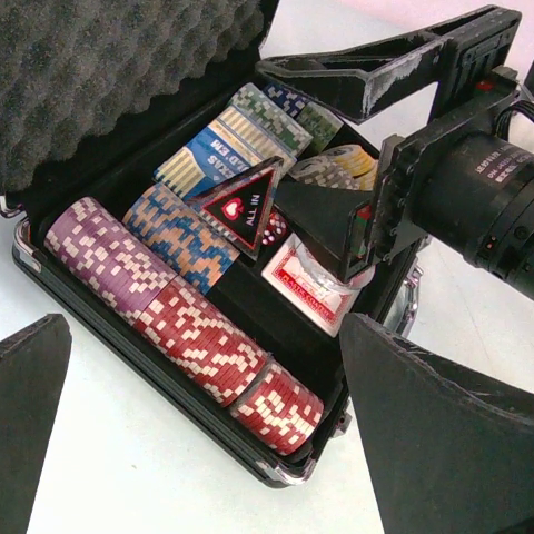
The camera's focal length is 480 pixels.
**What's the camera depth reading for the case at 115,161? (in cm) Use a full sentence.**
The case at 115,161 appears at a camera distance of 29.7cm.

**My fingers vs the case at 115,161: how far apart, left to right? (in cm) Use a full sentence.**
The off-center distance of the case at 115,161 from the gripper centerline is 5.5cm left.

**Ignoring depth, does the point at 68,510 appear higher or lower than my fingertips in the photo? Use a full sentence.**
The point at 68,510 is lower in the photo.

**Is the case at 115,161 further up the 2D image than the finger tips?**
Yes.

